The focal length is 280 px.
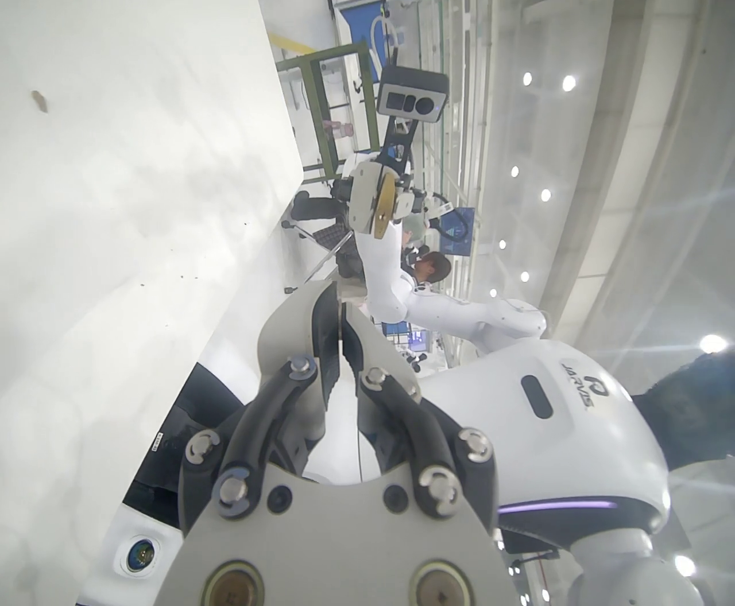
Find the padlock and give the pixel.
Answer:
[383,201]

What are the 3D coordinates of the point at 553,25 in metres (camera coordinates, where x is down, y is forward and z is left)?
(-3.591, 3.102, -2.640)

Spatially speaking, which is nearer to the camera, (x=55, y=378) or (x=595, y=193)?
(x=55, y=378)

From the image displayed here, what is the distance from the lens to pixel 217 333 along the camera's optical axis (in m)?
0.739

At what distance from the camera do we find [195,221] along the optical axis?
310mm

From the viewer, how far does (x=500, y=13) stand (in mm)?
3475

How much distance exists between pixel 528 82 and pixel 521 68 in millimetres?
235

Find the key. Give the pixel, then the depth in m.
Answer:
(340, 330), 0.120 m

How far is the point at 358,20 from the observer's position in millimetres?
4053

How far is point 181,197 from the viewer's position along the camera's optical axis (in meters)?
0.290

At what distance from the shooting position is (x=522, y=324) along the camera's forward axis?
0.545 metres

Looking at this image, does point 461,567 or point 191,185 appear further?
point 191,185

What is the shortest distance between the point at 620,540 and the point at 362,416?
44.6 cm

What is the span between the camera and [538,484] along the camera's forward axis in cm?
32.6

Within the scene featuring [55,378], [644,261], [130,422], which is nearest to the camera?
[55,378]

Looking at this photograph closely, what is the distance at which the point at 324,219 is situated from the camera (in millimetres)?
2072

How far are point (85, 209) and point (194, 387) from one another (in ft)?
1.940

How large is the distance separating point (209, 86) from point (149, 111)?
139 mm

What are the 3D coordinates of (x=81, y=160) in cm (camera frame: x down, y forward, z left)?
(-10.7, 18.7, 19.7)
